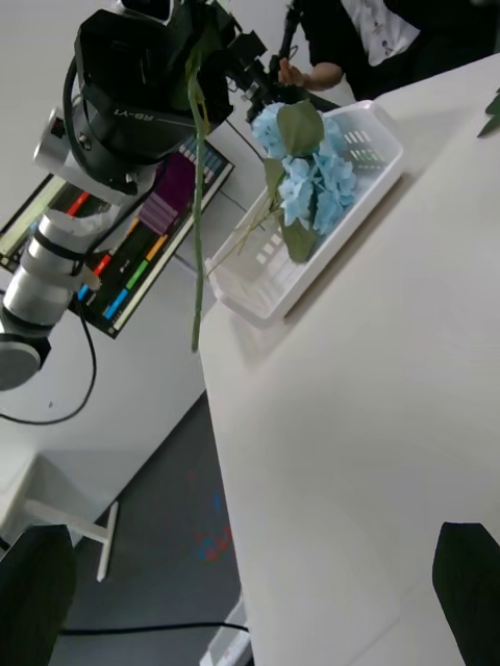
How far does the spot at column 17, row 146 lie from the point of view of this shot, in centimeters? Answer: Approximately 200.7 centimeters.
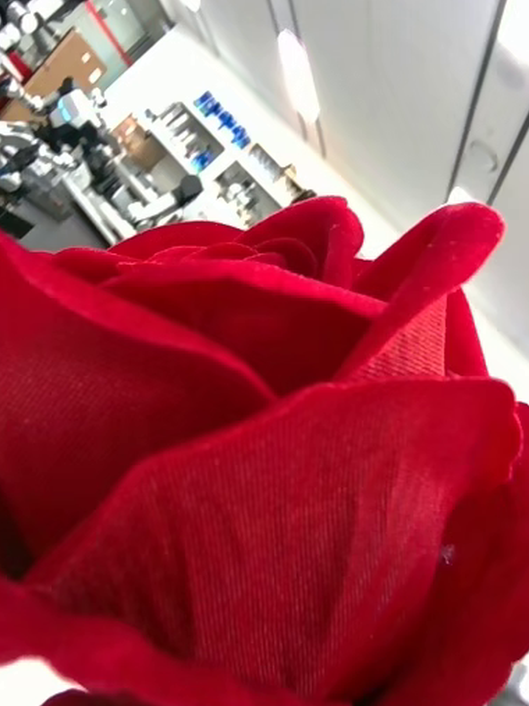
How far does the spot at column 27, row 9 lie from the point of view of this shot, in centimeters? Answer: Approximately 221.4 centimeters.
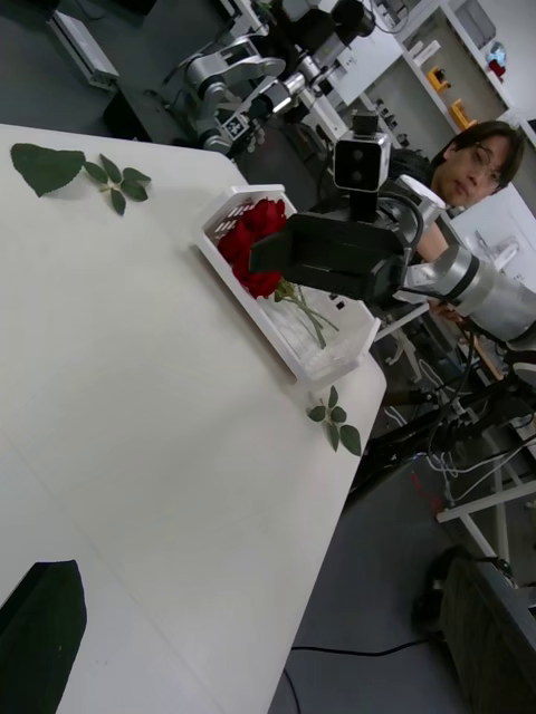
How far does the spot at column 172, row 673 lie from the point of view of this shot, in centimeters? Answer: Approximately 37.8 centimeters.
